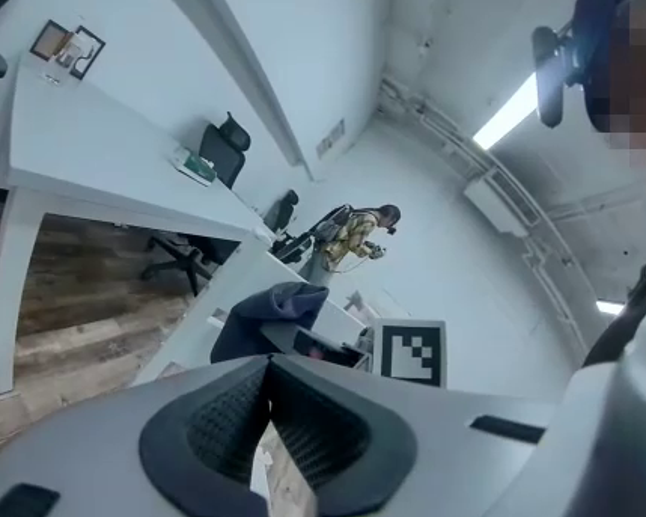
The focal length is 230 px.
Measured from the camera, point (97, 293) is 72 centimetres away.
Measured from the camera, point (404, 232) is 338 centimetres away.
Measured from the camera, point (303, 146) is 236 centimetres away.
